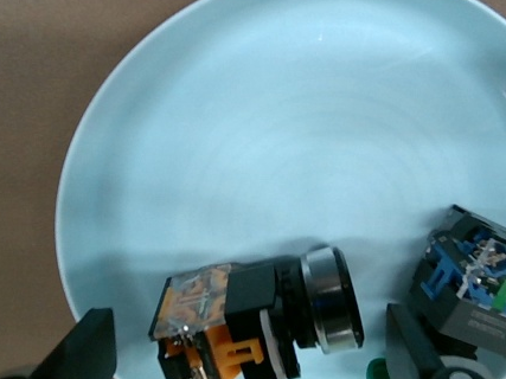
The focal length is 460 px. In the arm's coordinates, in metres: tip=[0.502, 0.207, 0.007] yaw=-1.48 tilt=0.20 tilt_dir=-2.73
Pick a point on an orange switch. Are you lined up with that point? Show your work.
Orange switch: at (249, 320)
Going straight down, the gripper lands at: (253, 314)
Gap right in the image ≈ -0.001 m
Gap up in the image ≈ 0.010 m
Image right, in the arm's axes = (cos(yaw), sin(yaw)) = (cos(-1.48), sin(-1.48)) = (0.091, -0.996)
Image up, in the arm's axes = (-sin(yaw), cos(yaw)) = (0.996, 0.091)
Move = gap right * image right + gap up * image up = -0.001 * (0.091, -0.996) + 0.010 * (0.996, 0.091) = (0.010, 0.002) m
Target = tip + move = (0.502, 0.207) + (0.010, 0.002) = (0.512, 0.209) m
Length of the move = sqrt(0.010^2 + 0.002^2) = 0.010 m
Lined up (within 0.02 m)? 0.010 < 0.02, so yes
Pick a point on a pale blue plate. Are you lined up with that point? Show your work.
Pale blue plate: at (314, 89)
Going straight down, the gripper lands at: (253, 314)
Gap right in the image ≈ 0.024 m
Gap up in the image ≈ 0.078 m
Image right, in the arm's axes = (cos(yaw), sin(yaw)) = (cos(-1.48), sin(-1.48)) = (0.091, -0.996)
Image up, in the arm's axes = (-sin(yaw), cos(yaw)) = (0.996, 0.091)
Move = gap right * image right + gap up * image up = 0.024 * (0.091, -0.996) + 0.078 * (0.996, 0.091) = (0.080, -0.017) m
Target = tip + move = (0.502, 0.207) + (0.080, -0.017) = (0.582, 0.190) m
Length of the move = sqrt(0.080^2 + (-0.017)^2) = 0.082 m
Lined up (within 0.02 m)? 0.082 >= 0.02, so no
